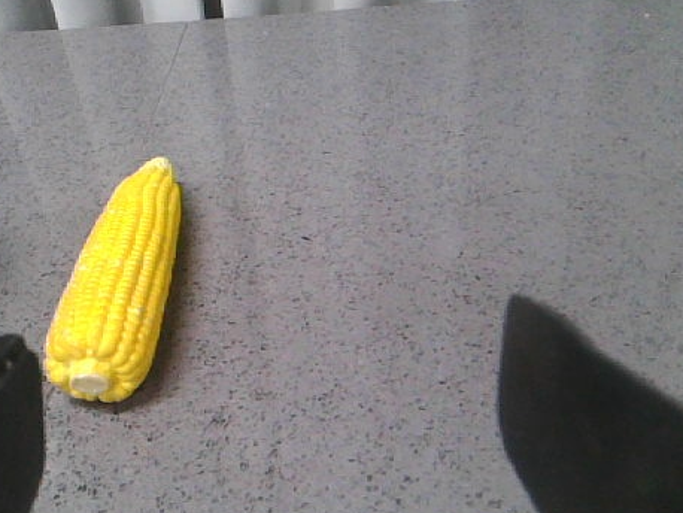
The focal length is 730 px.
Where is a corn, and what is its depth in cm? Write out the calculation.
Position in the image: (105, 328)
Edges: (76, 262), (168, 293)
Size in pixels = √((168 - 76)² + (293 - 262)²) = 97 px
Physical size ≈ 4.8 cm
Distance = focal length × physical size / size in pixels = 730 × 4.8 / 97 = 36.1 cm
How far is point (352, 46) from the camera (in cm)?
65.8
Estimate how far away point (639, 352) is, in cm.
34.5
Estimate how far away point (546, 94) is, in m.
0.553
